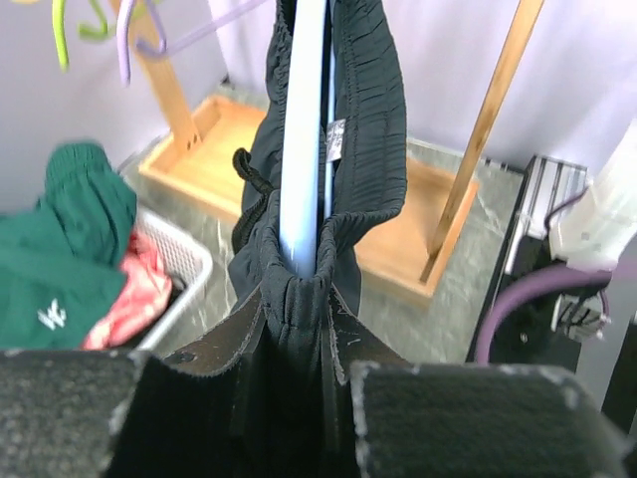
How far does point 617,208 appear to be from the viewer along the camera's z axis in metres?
0.379

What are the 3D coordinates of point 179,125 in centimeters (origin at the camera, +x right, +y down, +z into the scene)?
(-26.0, -21.8, 73.3)

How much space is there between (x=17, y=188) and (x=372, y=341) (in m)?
0.718

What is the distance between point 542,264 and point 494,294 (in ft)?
0.392

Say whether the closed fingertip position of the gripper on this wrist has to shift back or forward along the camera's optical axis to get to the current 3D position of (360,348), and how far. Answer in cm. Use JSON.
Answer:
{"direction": "back", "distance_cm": 6.7}

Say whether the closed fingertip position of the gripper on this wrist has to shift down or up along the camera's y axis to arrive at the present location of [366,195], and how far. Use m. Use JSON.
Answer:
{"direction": "up", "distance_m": 0.035}

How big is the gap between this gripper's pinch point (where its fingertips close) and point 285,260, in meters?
0.035

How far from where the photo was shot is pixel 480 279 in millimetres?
617

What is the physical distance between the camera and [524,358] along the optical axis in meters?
0.542

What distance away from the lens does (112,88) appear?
690mm

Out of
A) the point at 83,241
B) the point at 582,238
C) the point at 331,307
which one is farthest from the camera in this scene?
the point at 83,241

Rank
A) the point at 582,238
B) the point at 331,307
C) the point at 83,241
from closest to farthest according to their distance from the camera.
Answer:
the point at 331,307, the point at 582,238, the point at 83,241

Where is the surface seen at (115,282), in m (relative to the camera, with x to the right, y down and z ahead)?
(-0.287, 0.058, 0.551)

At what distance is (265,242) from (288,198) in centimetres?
1.5

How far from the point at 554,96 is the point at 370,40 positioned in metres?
0.633

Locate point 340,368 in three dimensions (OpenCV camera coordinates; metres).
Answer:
(0.004, 0.022, 0.068)

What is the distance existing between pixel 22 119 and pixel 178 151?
0.840 feet

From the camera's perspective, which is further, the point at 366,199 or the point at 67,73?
the point at 67,73

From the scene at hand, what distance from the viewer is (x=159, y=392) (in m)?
0.039

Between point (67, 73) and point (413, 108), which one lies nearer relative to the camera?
point (67, 73)

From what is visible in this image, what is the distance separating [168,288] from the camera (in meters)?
0.601

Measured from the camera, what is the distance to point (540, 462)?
0.029 meters

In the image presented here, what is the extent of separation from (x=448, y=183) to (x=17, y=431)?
70.3 centimetres

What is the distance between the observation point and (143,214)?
59.1cm

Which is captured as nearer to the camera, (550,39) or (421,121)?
(550,39)

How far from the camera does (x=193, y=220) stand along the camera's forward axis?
0.711m

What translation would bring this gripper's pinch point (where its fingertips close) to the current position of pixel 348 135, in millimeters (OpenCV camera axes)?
(18, -58, 0)
